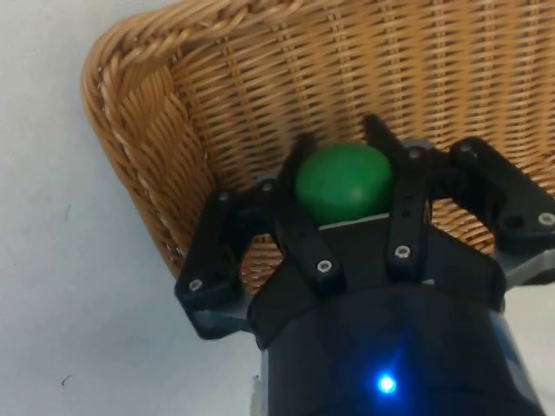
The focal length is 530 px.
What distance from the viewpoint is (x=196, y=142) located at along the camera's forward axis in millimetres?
284

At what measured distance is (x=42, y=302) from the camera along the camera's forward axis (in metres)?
0.368

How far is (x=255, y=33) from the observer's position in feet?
0.839

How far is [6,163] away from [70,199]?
0.040m

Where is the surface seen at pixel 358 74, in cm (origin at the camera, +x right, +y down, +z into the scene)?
(4.2, -7.5, 27.7)

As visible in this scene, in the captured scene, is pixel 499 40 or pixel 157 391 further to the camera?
pixel 157 391

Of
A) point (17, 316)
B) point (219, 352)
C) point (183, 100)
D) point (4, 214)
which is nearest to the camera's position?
point (183, 100)

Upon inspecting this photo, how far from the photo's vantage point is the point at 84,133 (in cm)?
29.2

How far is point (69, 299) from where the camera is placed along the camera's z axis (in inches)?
14.57

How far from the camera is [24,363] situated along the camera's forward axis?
0.405 meters

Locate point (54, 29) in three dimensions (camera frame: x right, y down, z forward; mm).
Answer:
(-108, -91, 257)

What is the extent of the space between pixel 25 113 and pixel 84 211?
7.0 centimetres

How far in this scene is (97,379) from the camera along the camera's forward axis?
1.409 ft

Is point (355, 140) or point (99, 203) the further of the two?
point (99, 203)

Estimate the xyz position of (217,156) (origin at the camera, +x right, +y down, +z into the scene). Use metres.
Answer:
(-0.035, -0.034, 0.294)

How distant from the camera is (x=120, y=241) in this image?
0.343 metres

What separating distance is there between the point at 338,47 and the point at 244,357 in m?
0.272

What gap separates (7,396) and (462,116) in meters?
0.402

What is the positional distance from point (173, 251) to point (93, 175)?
0.079 m

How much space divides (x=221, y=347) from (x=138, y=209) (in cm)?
20.6

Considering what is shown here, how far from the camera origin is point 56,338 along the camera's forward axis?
15.47 inches

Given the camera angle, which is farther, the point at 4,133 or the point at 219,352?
the point at 219,352

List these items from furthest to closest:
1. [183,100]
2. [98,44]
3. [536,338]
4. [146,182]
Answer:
1. [536,338]
2. [183,100]
3. [146,182]
4. [98,44]
